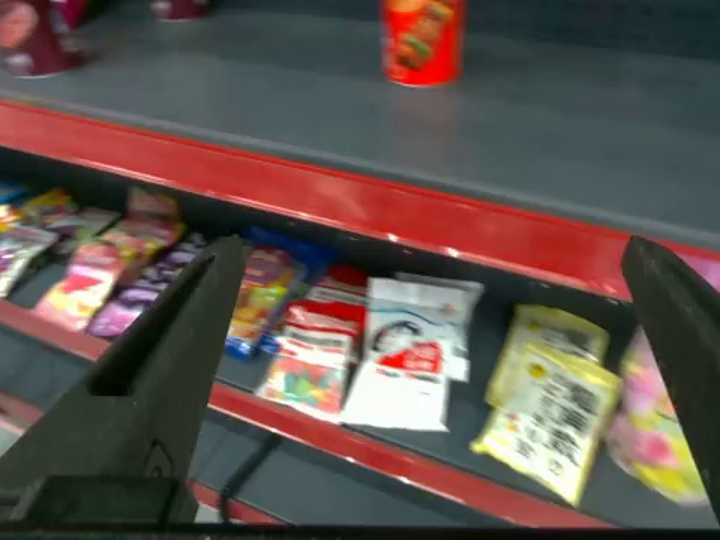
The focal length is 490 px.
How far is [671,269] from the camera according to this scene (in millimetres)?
108

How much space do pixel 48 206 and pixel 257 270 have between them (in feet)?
1.770

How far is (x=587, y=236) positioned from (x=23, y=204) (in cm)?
114.7

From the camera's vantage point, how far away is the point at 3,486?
2.67 inches

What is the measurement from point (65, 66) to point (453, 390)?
583 millimetres

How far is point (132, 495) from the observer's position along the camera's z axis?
0.222 ft

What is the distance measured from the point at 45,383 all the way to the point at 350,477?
29.99 inches

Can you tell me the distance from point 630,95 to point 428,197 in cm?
24.0

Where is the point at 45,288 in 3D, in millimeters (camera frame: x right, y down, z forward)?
(-545, 33, 909)

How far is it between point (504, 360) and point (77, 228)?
0.841m

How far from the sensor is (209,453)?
1080mm

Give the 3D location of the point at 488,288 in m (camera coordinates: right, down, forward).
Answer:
(0.210, 0.031, 0.792)

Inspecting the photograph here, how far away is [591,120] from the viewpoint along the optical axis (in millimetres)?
389

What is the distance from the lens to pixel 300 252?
862 millimetres

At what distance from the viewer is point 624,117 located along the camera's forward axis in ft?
1.285

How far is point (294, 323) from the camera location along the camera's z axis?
74.6cm

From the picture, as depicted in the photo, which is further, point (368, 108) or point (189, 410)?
point (368, 108)

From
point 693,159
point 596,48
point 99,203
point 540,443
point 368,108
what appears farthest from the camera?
point 99,203

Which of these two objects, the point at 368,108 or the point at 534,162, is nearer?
the point at 534,162

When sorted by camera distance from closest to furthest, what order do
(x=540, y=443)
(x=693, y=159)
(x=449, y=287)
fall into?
(x=693, y=159)
(x=540, y=443)
(x=449, y=287)

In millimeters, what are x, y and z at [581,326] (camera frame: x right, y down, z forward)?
(334, 85, 725)

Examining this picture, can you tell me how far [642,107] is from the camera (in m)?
0.404

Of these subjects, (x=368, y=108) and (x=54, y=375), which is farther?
(x=54, y=375)
